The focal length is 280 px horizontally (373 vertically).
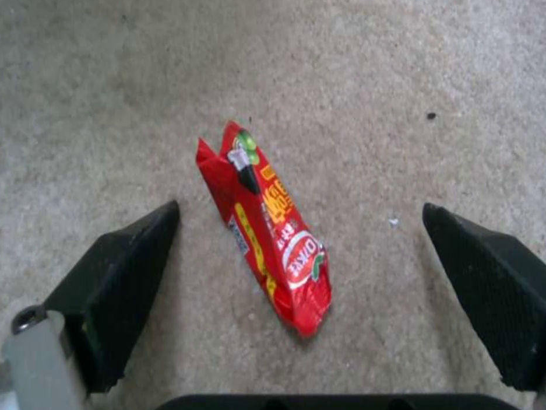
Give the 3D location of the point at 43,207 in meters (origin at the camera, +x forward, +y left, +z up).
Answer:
(0.130, 0.105, -0.001)

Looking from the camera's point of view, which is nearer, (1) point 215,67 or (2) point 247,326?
(2) point 247,326

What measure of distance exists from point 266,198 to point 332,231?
0.04 m

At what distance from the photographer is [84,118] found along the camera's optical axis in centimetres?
15.0

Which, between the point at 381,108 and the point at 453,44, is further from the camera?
the point at 453,44

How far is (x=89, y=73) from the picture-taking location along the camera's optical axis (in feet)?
0.53

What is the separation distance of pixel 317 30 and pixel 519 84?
6.20 inches

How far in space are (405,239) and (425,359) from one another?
0.04m

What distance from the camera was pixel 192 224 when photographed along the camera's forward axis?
13.6cm

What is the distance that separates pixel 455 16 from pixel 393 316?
21.3 centimetres

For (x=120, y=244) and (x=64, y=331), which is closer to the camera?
(x=64, y=331)

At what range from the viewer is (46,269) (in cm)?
12.1

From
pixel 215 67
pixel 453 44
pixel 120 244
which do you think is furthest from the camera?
pixel 453 44

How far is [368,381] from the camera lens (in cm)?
12.0

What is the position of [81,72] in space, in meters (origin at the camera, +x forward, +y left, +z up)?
(0.160, 0.108, 0.056)

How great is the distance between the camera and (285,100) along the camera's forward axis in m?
0.17

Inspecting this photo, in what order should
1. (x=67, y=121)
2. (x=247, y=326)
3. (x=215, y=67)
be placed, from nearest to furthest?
1. (x=247, y=326)
2. (x=67, y=121)
3. (x=215, y=67)

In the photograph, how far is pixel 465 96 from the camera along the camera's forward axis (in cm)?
19.8

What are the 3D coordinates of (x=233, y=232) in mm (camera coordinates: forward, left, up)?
(133, 19, -10)

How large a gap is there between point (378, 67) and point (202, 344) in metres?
0.17

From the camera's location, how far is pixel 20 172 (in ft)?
0.44

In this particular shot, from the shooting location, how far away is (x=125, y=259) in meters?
0.09

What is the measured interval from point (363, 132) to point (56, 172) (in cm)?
16.5
